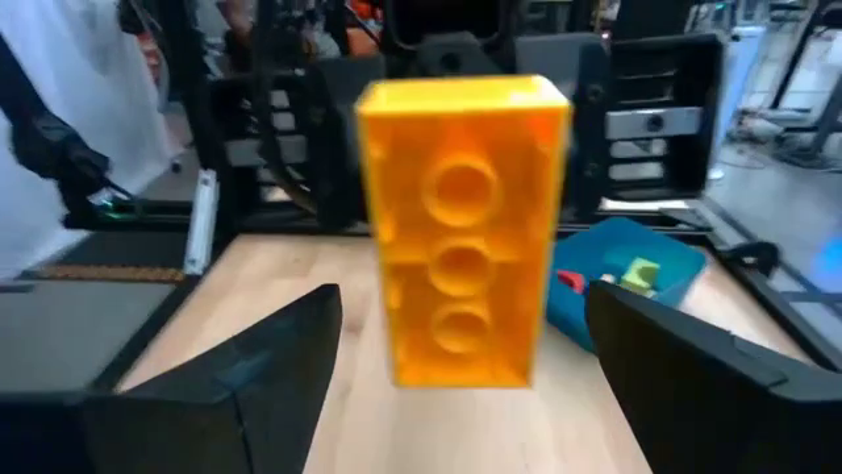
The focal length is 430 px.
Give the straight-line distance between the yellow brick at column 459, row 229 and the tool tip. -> The fingertips are 1.6 in from the yellow brick at column 459, row 229.
